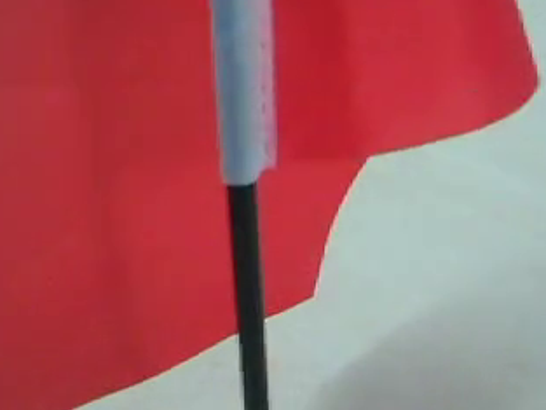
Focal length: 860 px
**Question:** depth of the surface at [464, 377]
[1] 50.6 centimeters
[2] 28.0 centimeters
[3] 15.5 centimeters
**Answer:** 2

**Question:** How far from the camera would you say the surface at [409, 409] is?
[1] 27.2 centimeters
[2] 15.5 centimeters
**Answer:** 1

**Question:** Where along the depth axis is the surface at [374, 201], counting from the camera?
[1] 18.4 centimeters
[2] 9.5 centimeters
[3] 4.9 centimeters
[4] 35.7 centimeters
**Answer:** 4

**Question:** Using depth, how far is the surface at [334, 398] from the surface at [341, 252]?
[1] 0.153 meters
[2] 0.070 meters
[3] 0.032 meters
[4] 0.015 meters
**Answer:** 2

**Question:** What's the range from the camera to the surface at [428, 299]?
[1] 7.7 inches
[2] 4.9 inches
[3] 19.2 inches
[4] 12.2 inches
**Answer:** 4

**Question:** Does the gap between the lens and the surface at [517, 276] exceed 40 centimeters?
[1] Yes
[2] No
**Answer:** 2

